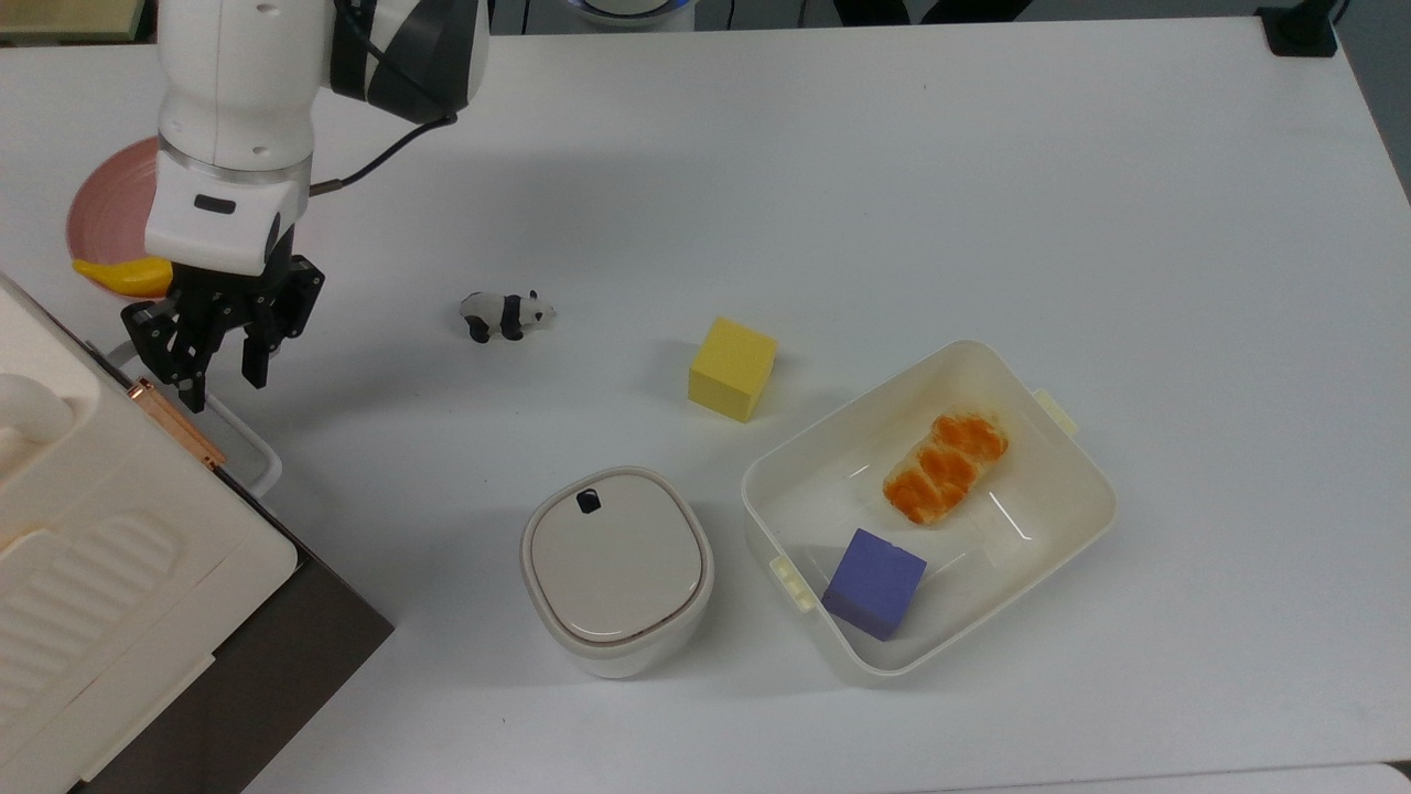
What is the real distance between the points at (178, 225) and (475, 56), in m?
0.208
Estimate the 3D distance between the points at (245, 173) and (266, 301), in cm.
13.5
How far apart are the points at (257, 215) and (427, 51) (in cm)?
14.5
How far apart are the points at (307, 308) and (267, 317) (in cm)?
3.9
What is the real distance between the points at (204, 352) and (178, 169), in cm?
15.3
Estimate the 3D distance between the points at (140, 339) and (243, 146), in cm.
17.6
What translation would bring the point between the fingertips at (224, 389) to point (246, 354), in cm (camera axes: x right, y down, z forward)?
1.3, -2.7, 0.7
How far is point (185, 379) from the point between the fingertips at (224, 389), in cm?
5.0
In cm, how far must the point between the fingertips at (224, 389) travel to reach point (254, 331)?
5.2
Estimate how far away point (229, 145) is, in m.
0.563
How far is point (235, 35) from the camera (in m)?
0.519
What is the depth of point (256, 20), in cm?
51.7
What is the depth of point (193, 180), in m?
0.571
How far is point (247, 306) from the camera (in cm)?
69.0
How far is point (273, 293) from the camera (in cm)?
70.3
